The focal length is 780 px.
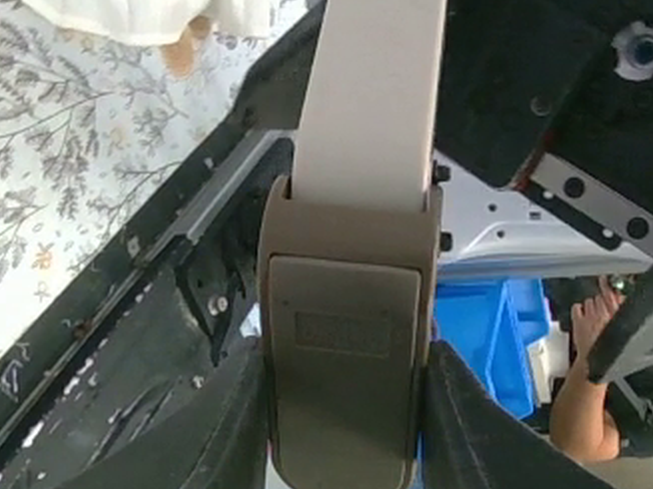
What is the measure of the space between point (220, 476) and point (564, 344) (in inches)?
59.63

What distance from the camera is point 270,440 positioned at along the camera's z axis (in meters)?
0.139

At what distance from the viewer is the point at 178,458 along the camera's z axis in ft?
0.284

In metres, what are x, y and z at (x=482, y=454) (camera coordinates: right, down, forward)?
(0.018, 0.024, 0.086)

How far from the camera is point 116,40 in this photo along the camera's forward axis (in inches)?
18.66

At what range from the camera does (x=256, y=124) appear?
0.169 metres

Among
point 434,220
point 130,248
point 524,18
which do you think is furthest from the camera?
point 130,248

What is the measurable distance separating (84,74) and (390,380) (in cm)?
37.0

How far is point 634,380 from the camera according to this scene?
1.457 metres

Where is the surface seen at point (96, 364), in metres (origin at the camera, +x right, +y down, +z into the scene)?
(-0.127, 0.066, 0.436)

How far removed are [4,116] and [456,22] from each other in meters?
0.264

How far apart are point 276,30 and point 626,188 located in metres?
0.500

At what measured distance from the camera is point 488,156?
0.214 metres

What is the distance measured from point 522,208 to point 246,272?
0.202 m

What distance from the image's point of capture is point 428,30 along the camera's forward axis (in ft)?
0.394

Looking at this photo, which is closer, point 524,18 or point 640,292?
point 640,292

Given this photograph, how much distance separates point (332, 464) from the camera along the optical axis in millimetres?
142

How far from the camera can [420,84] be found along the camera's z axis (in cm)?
11.9

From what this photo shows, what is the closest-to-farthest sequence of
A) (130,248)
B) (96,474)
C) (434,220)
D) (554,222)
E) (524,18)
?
(96,474), (434,220), (524,18), (130,248), (554,222)

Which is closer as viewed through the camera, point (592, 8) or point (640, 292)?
point (640, 292)

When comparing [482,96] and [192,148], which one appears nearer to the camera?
[482,96]

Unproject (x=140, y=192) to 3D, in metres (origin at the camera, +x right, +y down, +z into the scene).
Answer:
(-0.114, -0.032, 0.485)
